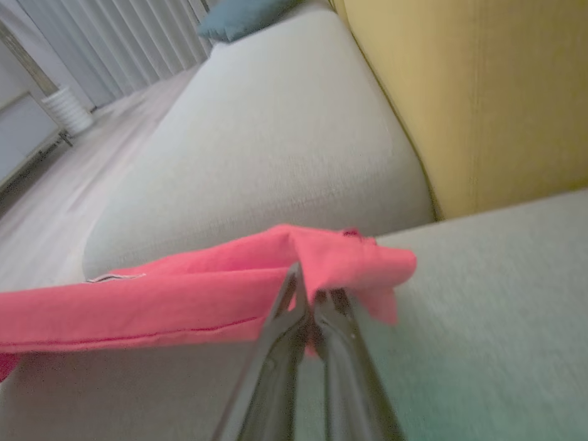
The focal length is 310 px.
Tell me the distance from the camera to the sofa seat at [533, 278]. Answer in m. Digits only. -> 0.18
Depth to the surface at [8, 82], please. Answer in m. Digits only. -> 2.70
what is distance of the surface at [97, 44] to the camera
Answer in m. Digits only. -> 3.25
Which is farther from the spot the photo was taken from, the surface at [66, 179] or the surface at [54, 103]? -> surface at [54, 103]
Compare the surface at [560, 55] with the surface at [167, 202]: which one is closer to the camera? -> surface at [560, 55]
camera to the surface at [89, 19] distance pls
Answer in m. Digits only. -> 3.11
